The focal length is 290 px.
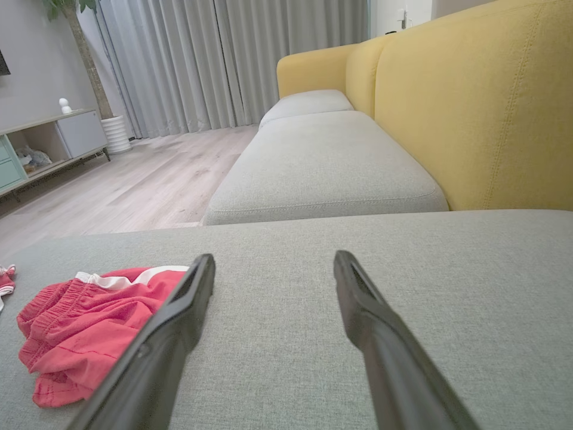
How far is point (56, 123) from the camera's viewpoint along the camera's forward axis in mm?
2277

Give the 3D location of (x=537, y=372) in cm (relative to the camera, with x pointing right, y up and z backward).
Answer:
(19.7, -12.3, -22.4)

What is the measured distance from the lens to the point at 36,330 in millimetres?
243

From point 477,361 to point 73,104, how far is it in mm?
3660

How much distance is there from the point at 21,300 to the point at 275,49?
3.557 meters

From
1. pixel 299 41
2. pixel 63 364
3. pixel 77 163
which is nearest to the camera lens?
pixel 63 364

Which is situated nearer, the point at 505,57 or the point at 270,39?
the point at 505,57

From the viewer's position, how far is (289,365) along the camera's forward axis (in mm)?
247

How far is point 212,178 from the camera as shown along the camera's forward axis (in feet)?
6.503

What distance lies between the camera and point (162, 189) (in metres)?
1.917

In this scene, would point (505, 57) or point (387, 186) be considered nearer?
point (505, 57)

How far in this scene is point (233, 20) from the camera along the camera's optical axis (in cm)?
325.0

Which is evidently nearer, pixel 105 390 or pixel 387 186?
pixel 105 390

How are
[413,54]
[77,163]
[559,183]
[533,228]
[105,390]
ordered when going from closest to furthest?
[105,390] → [533,228] → [559,183] → [413,54] → [77,163]

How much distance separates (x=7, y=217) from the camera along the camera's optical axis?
1.822 meters

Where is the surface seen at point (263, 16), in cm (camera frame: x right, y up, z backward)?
(-24.4, 207.7, -322.5)

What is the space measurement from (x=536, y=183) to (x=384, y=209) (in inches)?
10.17

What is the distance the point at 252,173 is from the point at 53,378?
2.063 feet

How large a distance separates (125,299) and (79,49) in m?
3.470

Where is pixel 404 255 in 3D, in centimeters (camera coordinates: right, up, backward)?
(14.5, -5.0, -36.9)

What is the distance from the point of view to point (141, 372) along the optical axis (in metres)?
0.061

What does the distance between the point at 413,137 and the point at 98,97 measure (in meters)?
3.211

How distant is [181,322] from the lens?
76 mm
